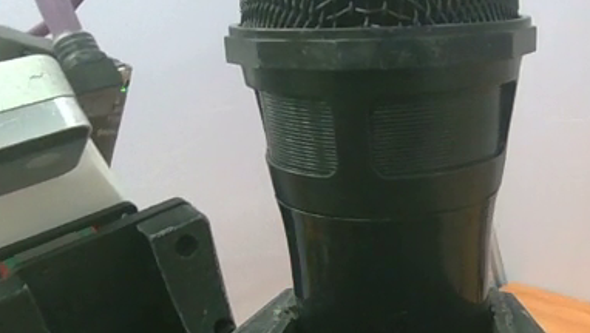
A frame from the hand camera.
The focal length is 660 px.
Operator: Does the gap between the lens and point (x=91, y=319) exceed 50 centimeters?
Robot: No.
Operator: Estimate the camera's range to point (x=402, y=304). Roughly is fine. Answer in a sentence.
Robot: Point (x=402, y=304) appears at a camera distance of 10 centimeters.
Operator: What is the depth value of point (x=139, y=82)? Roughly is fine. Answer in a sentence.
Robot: Looking through the camera, point (x=139, y=82) is about 76 centimeters away.
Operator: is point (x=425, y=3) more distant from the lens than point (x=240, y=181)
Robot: No.
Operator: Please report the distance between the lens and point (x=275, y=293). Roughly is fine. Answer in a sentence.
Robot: The image puts point (x=275, y=293) at a depth of 81 centimeters.
